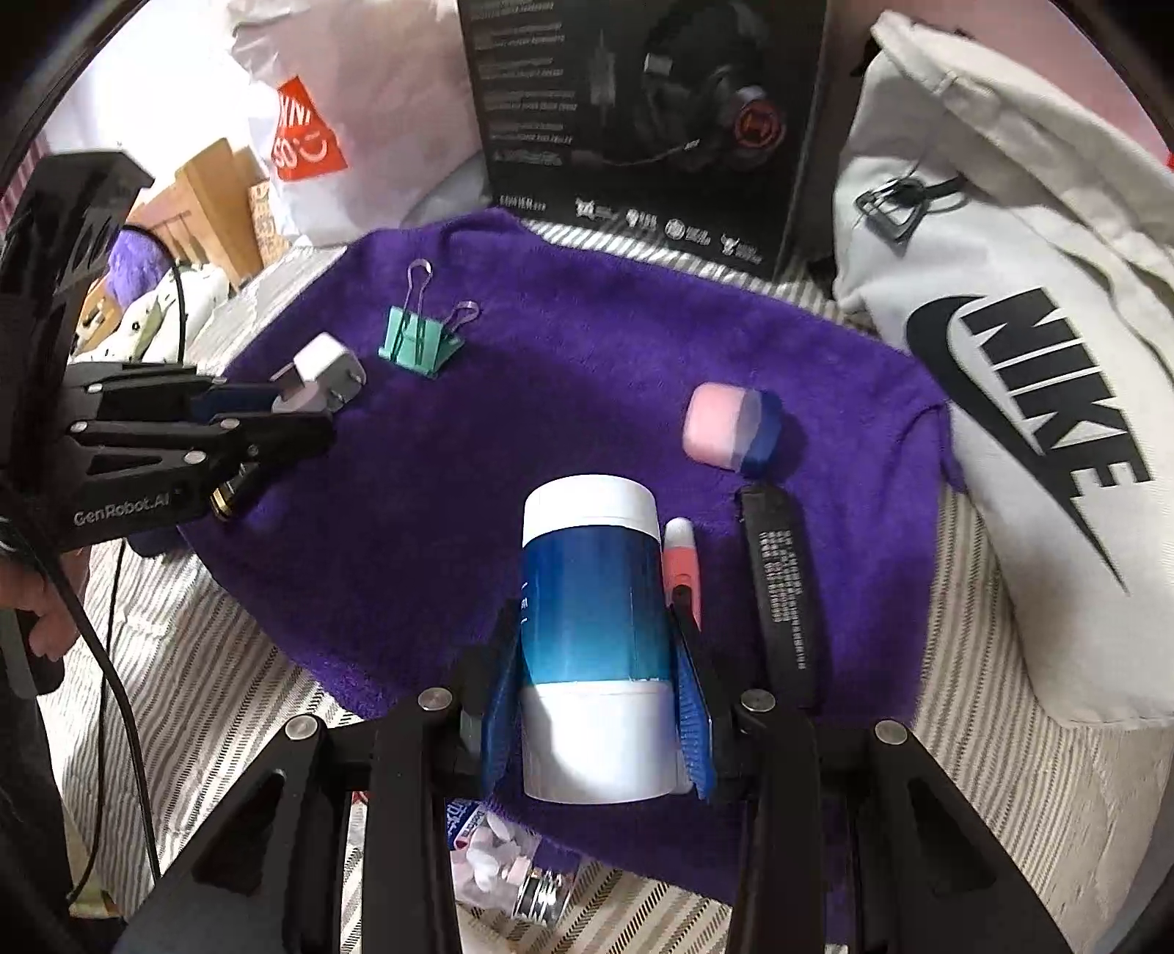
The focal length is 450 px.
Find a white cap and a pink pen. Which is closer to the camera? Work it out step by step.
White cap: pixel (588, 498), depth ≈ 10.5 cm
Pink pen: pixel (682, 571), depth ≈ 14.0 cm
Depths: 10.5 < 14.0
Answer: white cap
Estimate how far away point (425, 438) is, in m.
0.19
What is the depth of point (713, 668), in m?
0.09
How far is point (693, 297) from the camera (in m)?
0.18
